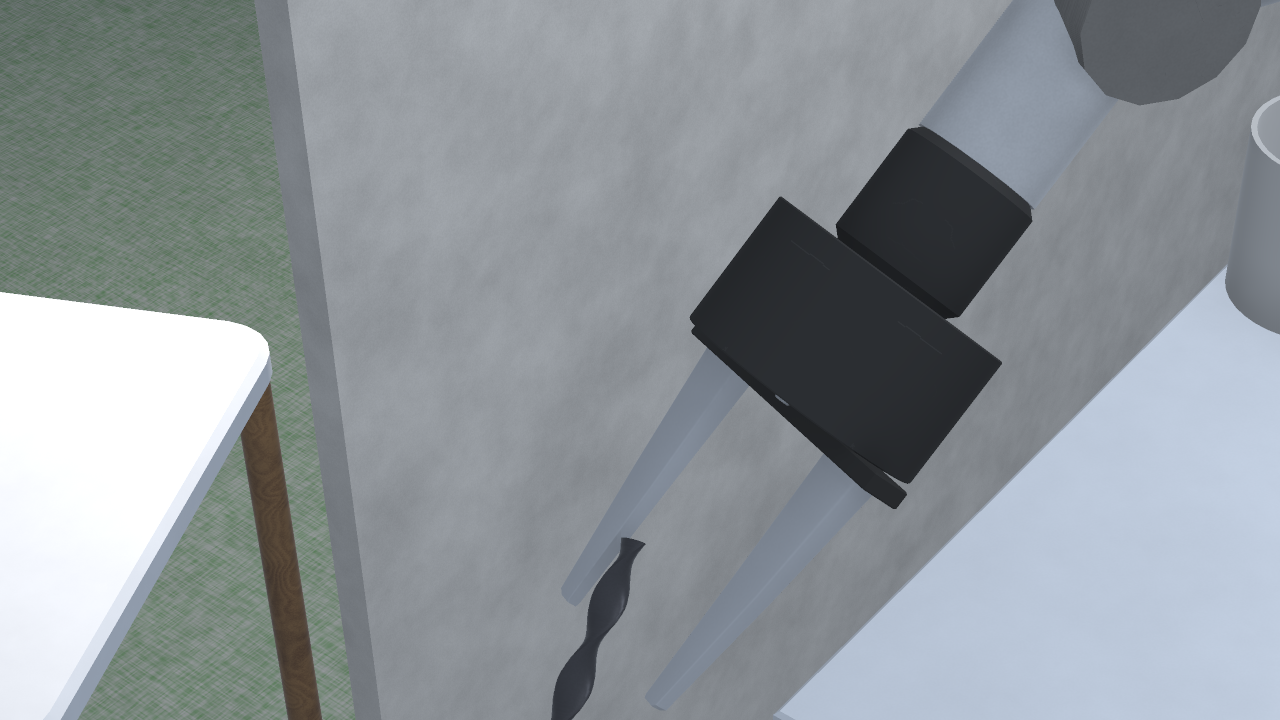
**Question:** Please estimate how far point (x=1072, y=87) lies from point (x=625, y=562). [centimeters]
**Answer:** roughly 19.2 centimeters

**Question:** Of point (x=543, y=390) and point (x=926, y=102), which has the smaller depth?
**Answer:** point (x=543, y=390)

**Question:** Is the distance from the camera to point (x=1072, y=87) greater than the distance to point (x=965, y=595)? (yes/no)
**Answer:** no

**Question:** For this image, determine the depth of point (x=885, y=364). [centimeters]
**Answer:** roughly 63.2 centimeters

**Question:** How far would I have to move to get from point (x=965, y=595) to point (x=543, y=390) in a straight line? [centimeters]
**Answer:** roughly 26.4 centimeters

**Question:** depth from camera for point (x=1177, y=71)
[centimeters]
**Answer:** roughly 64.8 centimeters

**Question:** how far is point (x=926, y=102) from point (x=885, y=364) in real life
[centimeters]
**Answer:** roughly 78.1 centimeters

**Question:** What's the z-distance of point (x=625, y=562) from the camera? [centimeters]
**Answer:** roughly 69.1 centimeters

